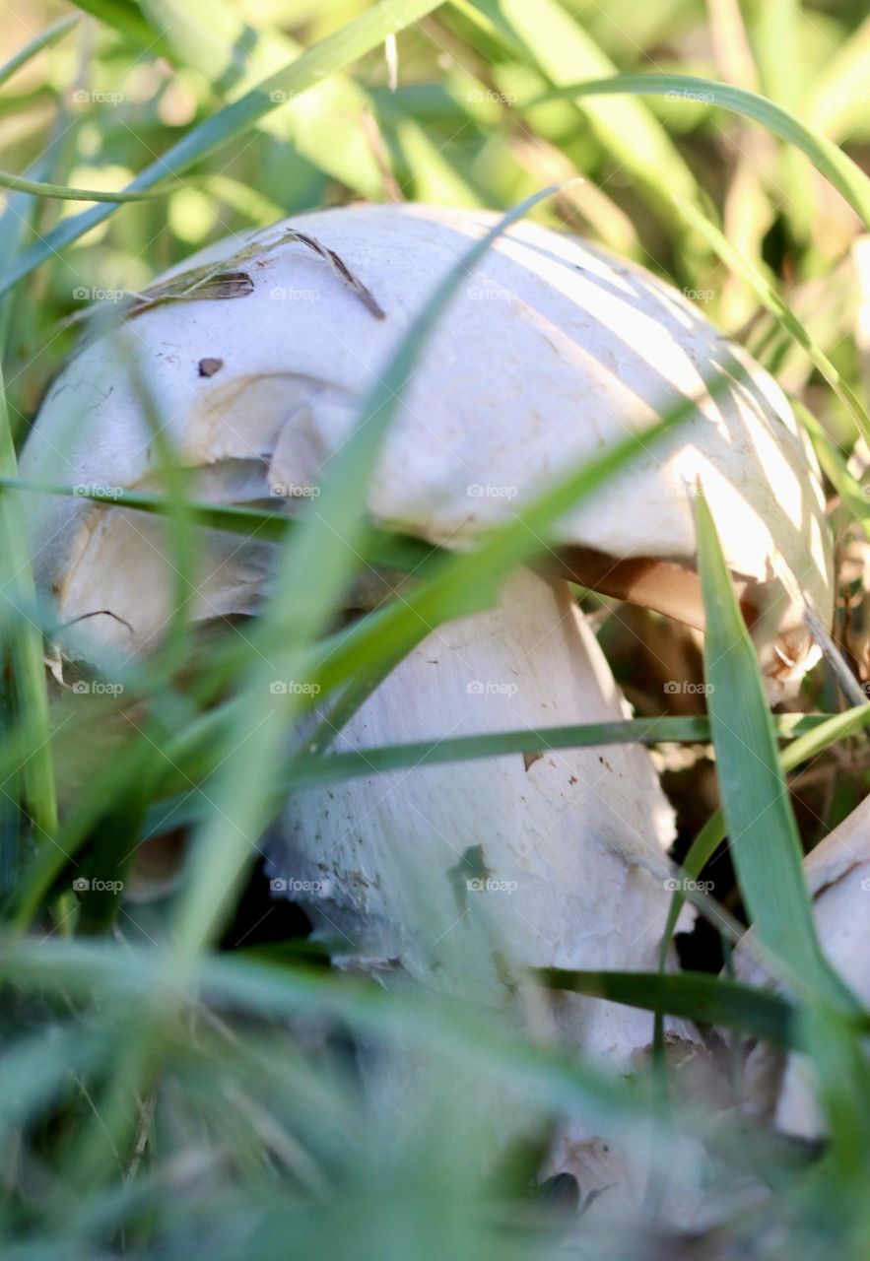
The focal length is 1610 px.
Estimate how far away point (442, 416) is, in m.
0.164
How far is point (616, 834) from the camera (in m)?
0.191
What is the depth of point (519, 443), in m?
0.164
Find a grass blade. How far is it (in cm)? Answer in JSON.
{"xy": [756, 779], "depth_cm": 15.4}
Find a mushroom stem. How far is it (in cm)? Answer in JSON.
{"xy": [494, 824], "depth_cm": 18.8}
